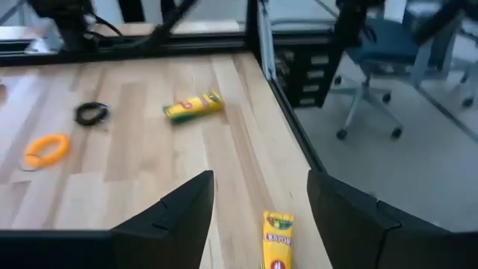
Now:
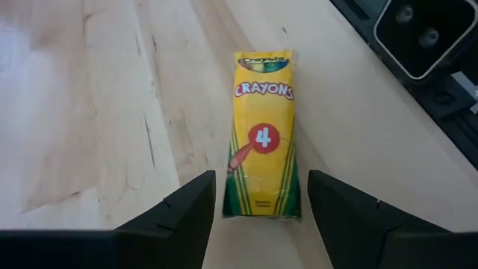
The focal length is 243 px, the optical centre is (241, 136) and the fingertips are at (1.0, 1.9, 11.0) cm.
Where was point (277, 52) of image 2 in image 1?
[286, 216]
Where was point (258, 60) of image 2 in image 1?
[276, 219]
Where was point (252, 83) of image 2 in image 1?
[274, 235]
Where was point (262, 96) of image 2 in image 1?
[278, 244]
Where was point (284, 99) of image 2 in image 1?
[288, 247]
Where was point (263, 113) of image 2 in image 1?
[278, 253]
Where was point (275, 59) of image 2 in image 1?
[285, 221]
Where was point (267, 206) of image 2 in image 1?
out of view
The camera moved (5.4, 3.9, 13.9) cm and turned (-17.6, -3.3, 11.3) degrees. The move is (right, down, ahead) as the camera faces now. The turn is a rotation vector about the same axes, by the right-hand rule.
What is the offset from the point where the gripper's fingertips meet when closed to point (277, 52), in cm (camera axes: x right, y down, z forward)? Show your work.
Match in image 1: (286, 216)
Lens distortion: small
Corrected for the turn = (286, 216) rotated by (17.6, 3.3, -11.3) degrees = (305, 128)
Parallax in y = 128 - 52 = 76 px
Pixels from centre = 128 - 136 = -8 px
Depth = (focal length * move down - pixels from centre * move ahead) / parallax = (243 * 3.9 - (-8) * 13.9) / 76 = (947.7 - (-111.2)) / 76 = 1058.9 / 76 = 13.9 cm
Right of the camera = (x - centre x) * depth / focal length = (277 - 241) * 13.9 / 243 = 2.1 cm
Down from the camera = (y - centre y) * depth / focal length = (52 - 136) * 13.9 / 243 = -4.8 cm
Offset = (right, down, depth) - fingertips = (2.1, -4.8, 13.9) - (1.0, 1.9, 11.0) = (1.1, -6.7, 2.9) cm
Between the fingers? no
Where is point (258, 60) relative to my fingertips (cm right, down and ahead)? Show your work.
Match in image 1: (276, 219)
Lens distortion: small
Corrected for the turn = (276, 219) rotated by (17.6, 3.3, -11.3) degrees = (296, 133)
Parallax in y = 133 - 60 = 73 px
Pixels from centre = 133 - 136 = -3 px
Depth = (focal length * move down - pixels from centre * move ahead) / parallax = (243 * 3.9 - (-3) * 13.9) / 73 = (947.7 - (-41.7)) / 73 = 989.4 / 73 = 13.6 cm
Right of the camera = (x - centre x) * depth / focal length = (258 - 241) * 13.6 / 243 = 1.0 cm
Down from the camera = (y - centre y) * depth / focal length = (60 - 136) * 13.6 / 243 = -4.3 cm
Offset = (right, down, depth) - fingertips = (1.0, -4.3, 13.6) - (1.0, 1.9, 11.0) = (0.0, -6.2, 2.6) cm
Between the fingers? no
